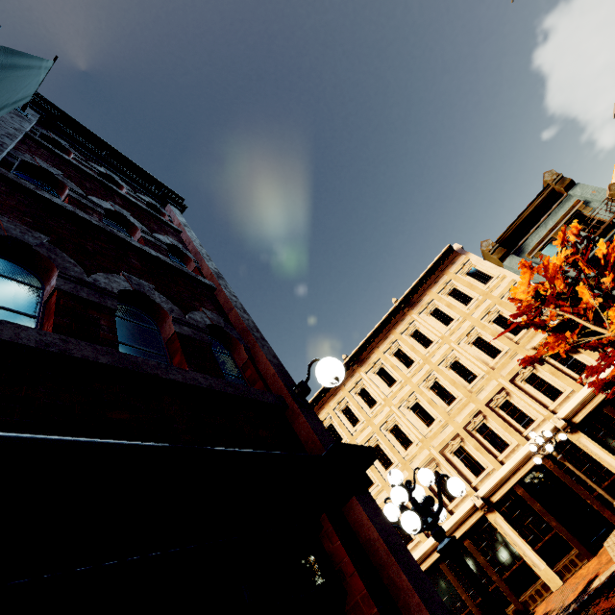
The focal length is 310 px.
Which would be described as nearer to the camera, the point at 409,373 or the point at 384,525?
the point at 384,525

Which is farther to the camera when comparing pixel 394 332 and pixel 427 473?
pixel 394 332

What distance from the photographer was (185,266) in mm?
5555

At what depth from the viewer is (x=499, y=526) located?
1352 cm

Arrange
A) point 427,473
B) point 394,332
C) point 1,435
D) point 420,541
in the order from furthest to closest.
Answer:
point 394,332, point 420,541, point 427,473, point 1,435

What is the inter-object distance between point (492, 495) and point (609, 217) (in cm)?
1455

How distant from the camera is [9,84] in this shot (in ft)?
8.98

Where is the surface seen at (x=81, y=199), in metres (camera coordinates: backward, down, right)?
(-4.12, -1.45, -3.03)

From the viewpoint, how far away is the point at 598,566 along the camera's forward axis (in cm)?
1051

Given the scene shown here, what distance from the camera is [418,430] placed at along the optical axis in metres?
17.0

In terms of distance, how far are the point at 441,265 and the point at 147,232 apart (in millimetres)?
18550

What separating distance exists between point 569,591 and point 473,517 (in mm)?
3673

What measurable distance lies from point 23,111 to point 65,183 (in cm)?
233

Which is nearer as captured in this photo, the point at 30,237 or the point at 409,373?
the point at 30,237

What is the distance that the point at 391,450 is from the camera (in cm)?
1722

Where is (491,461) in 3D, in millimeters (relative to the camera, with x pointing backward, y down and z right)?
(-14430, 7237, 8635)

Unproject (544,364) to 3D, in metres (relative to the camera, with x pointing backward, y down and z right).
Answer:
(-13.76, 2.56, 10.60)

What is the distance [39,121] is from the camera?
5969mm

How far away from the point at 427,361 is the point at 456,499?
6.82 meters

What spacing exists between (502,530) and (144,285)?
1744cm

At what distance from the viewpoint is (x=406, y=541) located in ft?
50.3

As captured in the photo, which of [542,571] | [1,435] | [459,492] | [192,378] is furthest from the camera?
[542,571]

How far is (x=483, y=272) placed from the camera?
18188mm
